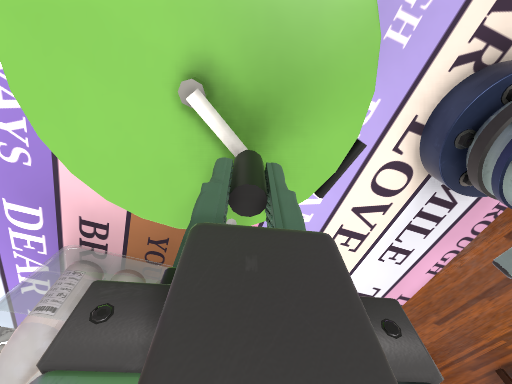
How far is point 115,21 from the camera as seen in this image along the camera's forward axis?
145mm

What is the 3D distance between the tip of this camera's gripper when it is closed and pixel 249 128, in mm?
35

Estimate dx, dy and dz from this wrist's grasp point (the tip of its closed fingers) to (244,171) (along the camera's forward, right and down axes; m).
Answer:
(-0.026, -0.001, 0.002)

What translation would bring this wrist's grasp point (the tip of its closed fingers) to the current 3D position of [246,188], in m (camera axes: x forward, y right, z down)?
(-0.039, 0.000, 0.013)

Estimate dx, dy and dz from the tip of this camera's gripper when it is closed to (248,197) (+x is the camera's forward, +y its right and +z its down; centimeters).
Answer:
(-3.6, 0.1, 1.8)

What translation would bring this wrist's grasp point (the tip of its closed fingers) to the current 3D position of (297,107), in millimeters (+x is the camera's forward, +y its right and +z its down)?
(5, 35, -46)

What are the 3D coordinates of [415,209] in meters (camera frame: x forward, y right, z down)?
(0.417, 0.277, 0.030)

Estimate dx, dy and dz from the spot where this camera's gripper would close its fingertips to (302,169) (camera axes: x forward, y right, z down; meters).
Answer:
(0.030, 0.044, -0.004)

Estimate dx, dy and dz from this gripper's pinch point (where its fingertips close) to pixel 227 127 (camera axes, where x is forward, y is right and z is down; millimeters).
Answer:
(-3, -14, -30)

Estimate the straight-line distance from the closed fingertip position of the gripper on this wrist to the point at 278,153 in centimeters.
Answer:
3.6

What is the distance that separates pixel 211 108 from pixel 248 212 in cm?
7.4

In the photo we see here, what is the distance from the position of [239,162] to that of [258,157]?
17mm

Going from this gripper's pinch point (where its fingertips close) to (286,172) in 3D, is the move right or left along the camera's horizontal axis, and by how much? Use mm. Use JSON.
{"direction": "right", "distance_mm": 31}

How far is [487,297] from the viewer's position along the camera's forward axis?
175.9 cm

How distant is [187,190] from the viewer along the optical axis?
0.206 meters

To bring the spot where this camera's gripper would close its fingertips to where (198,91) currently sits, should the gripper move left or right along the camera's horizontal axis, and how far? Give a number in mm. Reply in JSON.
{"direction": "left", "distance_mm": 32}

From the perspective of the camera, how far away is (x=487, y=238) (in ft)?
4.791

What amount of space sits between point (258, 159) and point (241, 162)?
1.4 cm

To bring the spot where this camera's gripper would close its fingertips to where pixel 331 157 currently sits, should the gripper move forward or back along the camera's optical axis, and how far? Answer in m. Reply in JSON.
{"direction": "forward", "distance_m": 0.026}

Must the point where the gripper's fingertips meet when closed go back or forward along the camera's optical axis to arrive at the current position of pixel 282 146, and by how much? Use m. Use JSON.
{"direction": "forward", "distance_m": 0.020}
